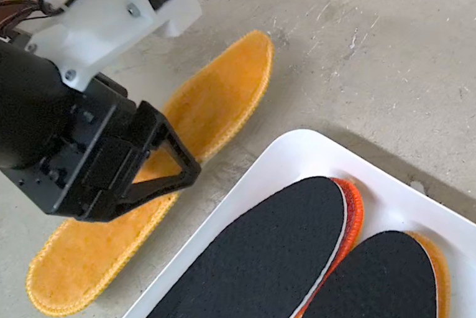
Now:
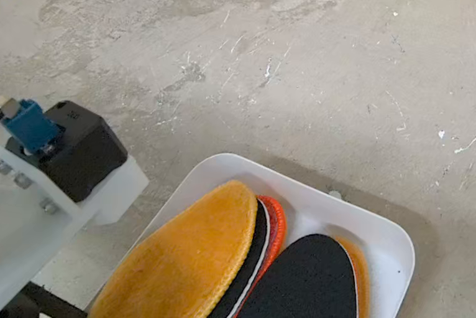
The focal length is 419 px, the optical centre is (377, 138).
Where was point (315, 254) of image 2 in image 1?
[394, 252]
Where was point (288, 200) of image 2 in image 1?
[367, 188]
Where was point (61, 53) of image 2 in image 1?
hidden
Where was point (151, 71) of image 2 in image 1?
[238, 34]
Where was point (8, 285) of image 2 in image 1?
moved
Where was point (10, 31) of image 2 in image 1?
out of view
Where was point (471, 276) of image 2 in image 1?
out of view
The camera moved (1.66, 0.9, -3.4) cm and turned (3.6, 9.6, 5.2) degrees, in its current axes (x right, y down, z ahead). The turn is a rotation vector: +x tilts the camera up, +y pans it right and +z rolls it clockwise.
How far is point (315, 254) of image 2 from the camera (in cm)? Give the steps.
Match in image 1: (394, 252)
Lens distortion: small, but non-square pixels can throw off triangulation
Depth ≈ 29.0 cm
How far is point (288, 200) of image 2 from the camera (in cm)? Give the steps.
Match in image 1: (367, 188)
Lens distortion: small
With the camera's turn undone = (367, 188) rotated by (-3.6, -9.6, -5.2) degrees = (301, 220)
Disparity in y = 220 − 200 = 20 px
Pixels from centre = 220 − 138 = 82 px
Depth = (focal length × move down − pixels from centre × move ahead) / disparity = (419 × 0.9 − 82 × (-3.4)) / 20 = (377.1 − (-278.8)) / 20 = 655.9 / 20 = 32.8 cm
